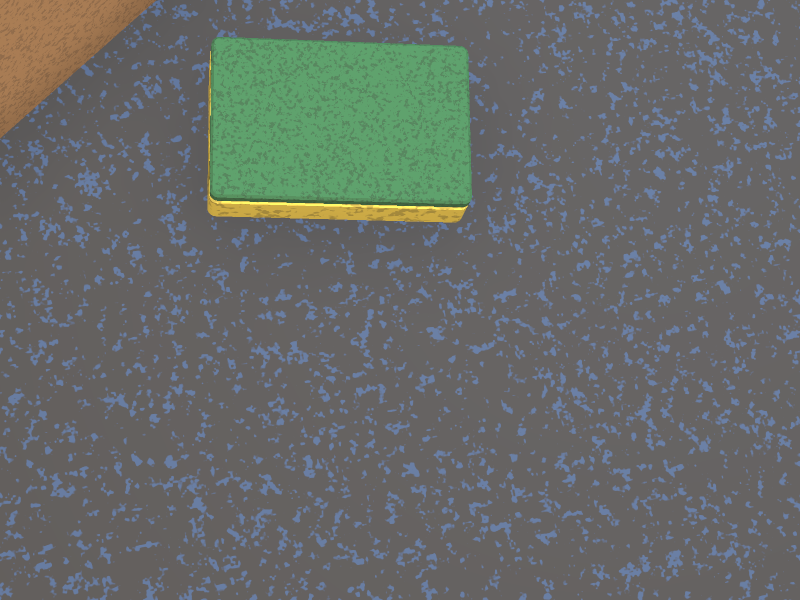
**Distance of pixel [467, 105] from the lens?
A) 443 millimeters
B) 761 millimeters
C) 1309 millimeters
D) 258 millimeters**
B) 761 millimeters

**Say how far pixel [215, 147] is from pixel [7, 47].
A) 90 millimeters
B) 59 millimeters**
A) 90 millimeters

**I'd like the distance from the camera to the sponge near [338, 130].
A) 752 millimeters
B) 2881 millimeters
C) 1472 millimeters**
A) 752 millimeters

